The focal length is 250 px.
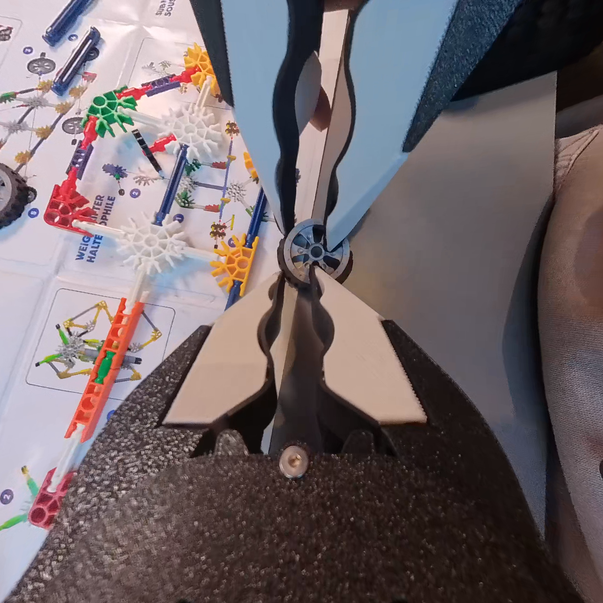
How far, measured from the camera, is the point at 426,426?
63mm

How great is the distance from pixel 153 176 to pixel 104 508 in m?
0.177

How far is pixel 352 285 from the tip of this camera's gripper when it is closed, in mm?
32

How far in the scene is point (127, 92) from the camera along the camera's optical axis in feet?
0.511

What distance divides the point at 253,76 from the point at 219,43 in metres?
0.014

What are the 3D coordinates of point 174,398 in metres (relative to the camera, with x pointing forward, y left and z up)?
(0.069, 0.035, -0.026)

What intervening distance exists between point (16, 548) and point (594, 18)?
46.7cm

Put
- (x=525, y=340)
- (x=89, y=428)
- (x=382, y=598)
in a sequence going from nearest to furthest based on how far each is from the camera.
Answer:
(x=382, y=598) → (x=89, y=428) → (x=525, y=340)

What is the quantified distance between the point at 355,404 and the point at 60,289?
17.9 centimetres

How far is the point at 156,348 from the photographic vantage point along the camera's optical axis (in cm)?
14.6

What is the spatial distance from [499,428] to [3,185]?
334mm

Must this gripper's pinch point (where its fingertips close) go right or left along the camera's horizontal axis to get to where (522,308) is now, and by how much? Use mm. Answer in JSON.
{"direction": "right", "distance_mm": 136}

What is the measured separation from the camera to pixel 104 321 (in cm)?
14.6

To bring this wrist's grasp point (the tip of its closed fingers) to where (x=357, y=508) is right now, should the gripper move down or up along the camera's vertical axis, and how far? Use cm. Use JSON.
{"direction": "down", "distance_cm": 5.2}

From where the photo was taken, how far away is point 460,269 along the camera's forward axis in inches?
6.29

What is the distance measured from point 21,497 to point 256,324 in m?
0.160

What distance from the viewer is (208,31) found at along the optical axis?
0.281 ft

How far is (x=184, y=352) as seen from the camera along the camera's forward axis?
0.083 m

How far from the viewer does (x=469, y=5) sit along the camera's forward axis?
6.1 centimetres

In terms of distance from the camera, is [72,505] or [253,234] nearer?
[72,505]

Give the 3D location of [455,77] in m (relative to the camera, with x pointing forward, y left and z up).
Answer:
(0.071, -0.043, 0.063)

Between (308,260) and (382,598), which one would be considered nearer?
(382,598)

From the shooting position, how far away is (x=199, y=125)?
16.2 centimetres

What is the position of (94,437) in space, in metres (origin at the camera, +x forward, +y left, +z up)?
(0.136, 0.112, -0.073)

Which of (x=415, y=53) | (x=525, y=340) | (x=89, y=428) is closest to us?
(x=415, y=53)

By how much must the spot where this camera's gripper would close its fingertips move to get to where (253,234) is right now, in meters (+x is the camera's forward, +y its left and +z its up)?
(0.001, 0.029, 0.026)

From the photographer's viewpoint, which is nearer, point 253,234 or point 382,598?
point 382,598
